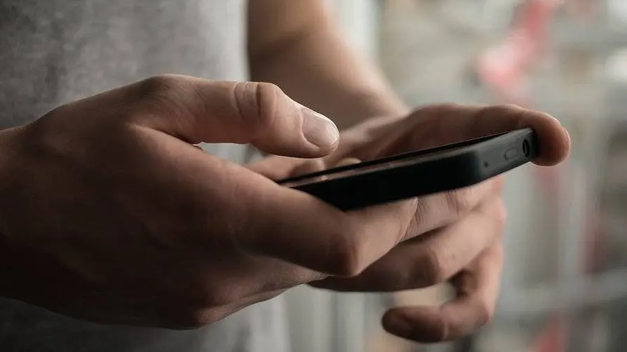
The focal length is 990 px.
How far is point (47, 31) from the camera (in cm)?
47.5
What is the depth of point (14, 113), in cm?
46.5
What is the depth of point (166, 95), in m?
0.350
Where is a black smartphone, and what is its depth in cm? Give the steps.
Location: (419, 171)
Opposite edges: (280, 183), (536, 147)
Size in the image = sqrt((536 - 280)^2 + (183 - 147)^2) = 259 px
Actual size ≈ 8.8 cm
Distance = focal length * actual size / size in the image = 990 * 8.8 / 259 = 33.6 cm
